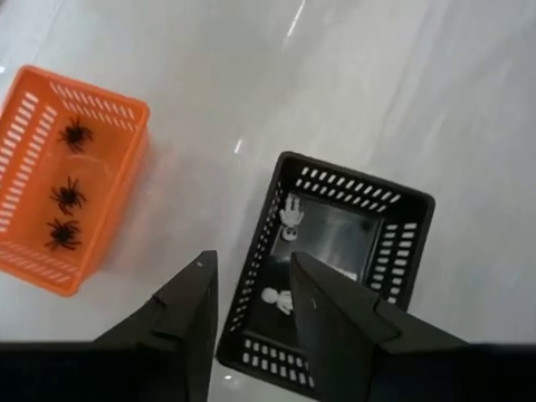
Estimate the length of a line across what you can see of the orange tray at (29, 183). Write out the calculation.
Actual span ≈ 15.0 cm
Edge pixels: (12, 274), (91, 85)
Span in the image = √((91 − 12)² + (274 − 85)²) = 205 px
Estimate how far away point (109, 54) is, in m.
0.338
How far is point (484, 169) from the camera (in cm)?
29.9
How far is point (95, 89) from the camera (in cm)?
27.2
